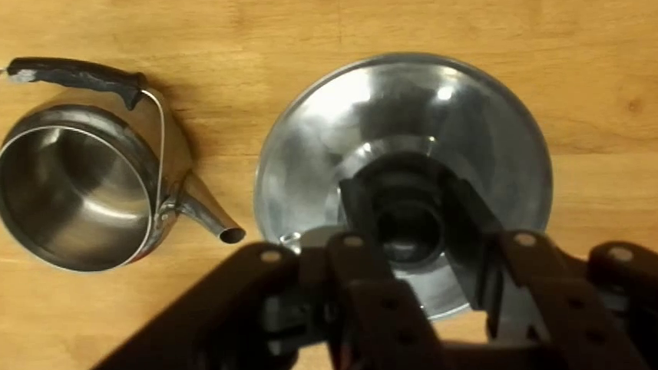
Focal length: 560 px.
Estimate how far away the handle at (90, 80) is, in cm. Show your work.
True size ≈ 7.5 cm
Edge pixels: (11, 60), (142, 93)
Size in pixels = √((142 - 11)² + (93 - 60)²) = 135 px
Depth = focal length × true size / size in pixels = 560 × 7.5 / 135 = 31.1 cm
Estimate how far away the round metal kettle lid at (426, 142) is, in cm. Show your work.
True size ≈ 8.8 cm
Edge pixels: (262, 150), (542, 138)
Size in pixels = √((542 - 262)² + (150 - 138)²) = 280 px
Depth = focal length × true size / size in pixels = 560 × 8.8 / 280 = 17.6 cm
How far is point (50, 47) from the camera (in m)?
0.375
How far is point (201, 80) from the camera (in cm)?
37.4
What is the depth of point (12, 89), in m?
0.389
